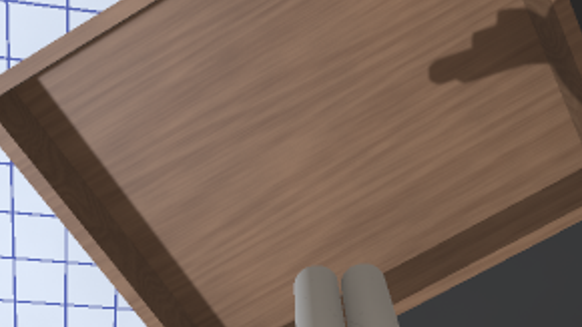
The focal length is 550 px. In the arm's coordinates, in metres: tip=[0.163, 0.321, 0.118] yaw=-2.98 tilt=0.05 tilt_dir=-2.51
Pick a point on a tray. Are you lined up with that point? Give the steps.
Tray: pixel (324, 103)
Spot straight below the gripper: (298, 122)
Gap right in the picture ≈ 0.011 m
Gap up in the picture ≈ 0.008 m
Picture right, in the arm's axes = (cos(yaw), sin(yaw)) = (cos(-2.98), sin(-2.98)) = (-0.987, -0.161)
Picture up, in the arm's axes = (-sin(yaw), cos(yaw)) = (0.161, -0.987)
Move = gap right × picture right + gap up × picture up = 0.011 × (-0.987, -0.161) + 0.008 × (0.161, -0.987) = (-0.010, -0.010) m
Target = tip + move = (0.163, 0.321) + (-0.010, -0.010) = (0.153, 0.311) m
Length of the move = √((-0.010)² + (-0.010)²) = 0.014 m
Lined up (within 0.02 m)? 0.014 < 0.02, so yes
